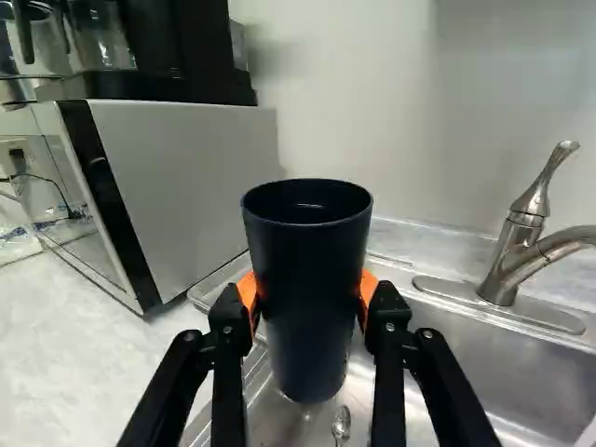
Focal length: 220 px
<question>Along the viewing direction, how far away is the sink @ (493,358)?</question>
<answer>about 37.8 centimeters</answer>
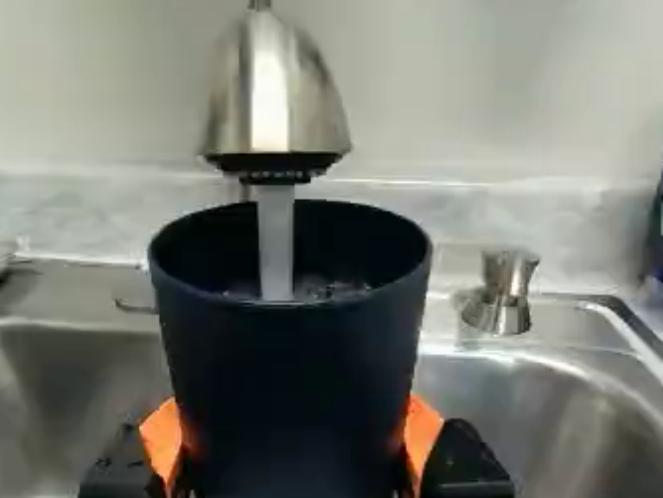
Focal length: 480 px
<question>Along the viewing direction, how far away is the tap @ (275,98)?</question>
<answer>about 15.5 centimeters</answer>
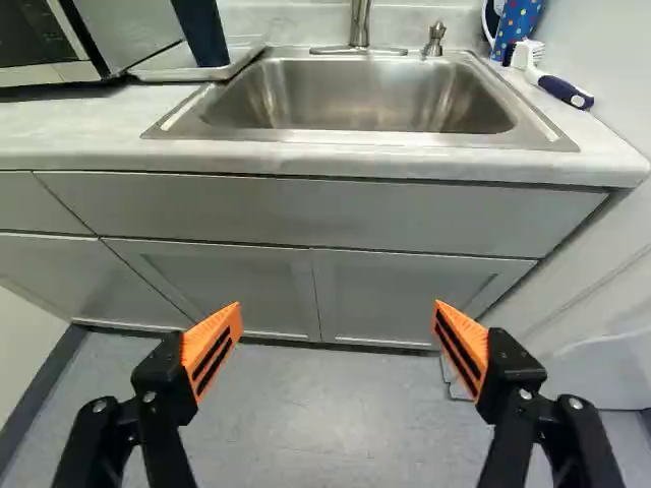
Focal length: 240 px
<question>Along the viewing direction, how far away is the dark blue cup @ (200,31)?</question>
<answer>about 47.1 centimeters</answer>
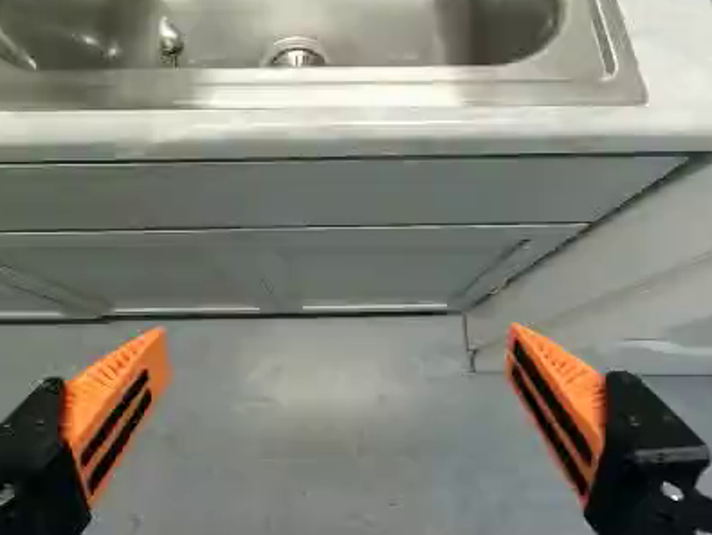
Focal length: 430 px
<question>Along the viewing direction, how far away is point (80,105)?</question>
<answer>about 33.8 centimeters</answer>
